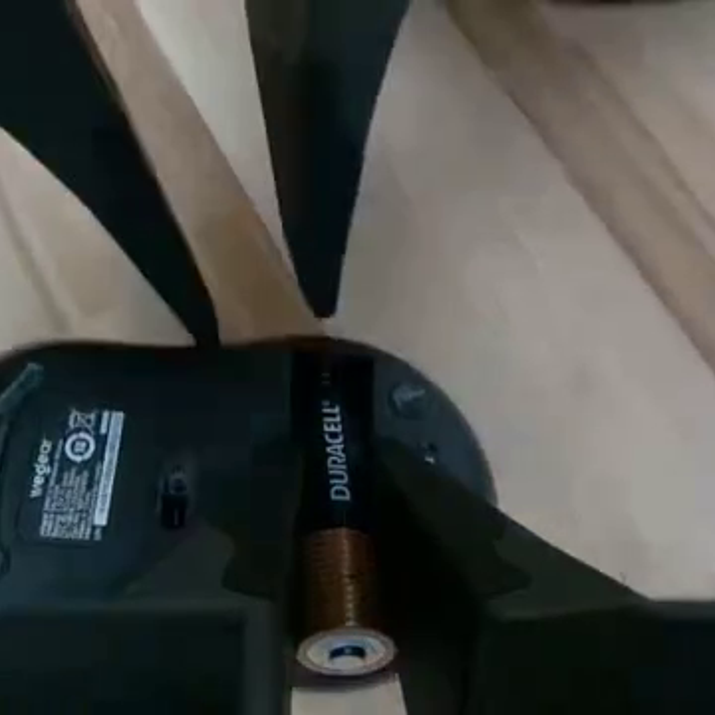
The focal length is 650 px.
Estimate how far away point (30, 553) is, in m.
0.099
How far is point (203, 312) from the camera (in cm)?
11.8
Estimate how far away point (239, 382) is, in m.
0.109
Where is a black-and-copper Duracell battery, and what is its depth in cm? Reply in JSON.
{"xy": [346, 648], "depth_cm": 7.9}
